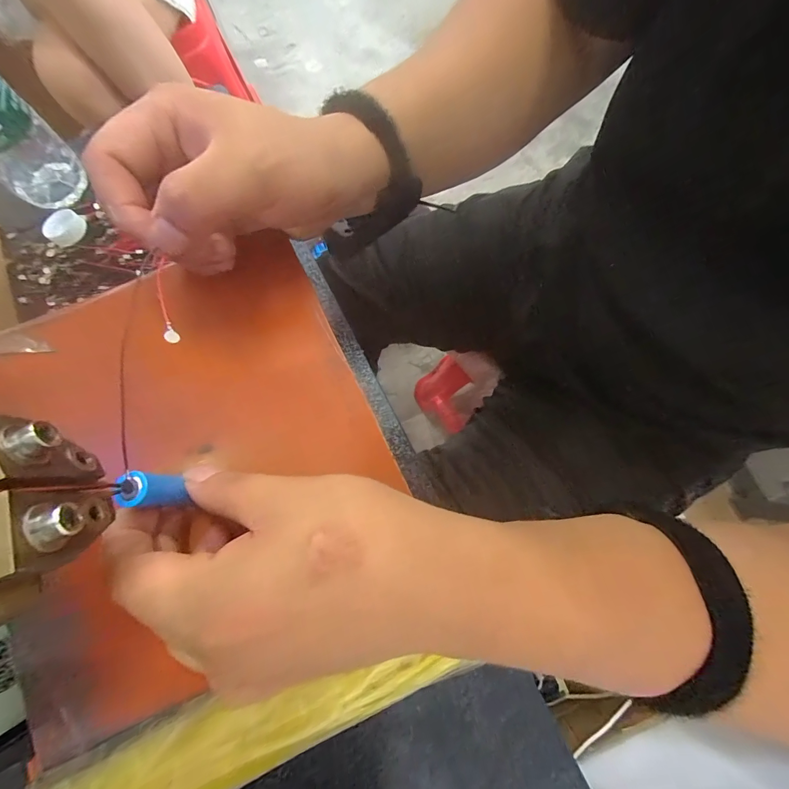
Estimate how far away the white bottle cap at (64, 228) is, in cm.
33.6
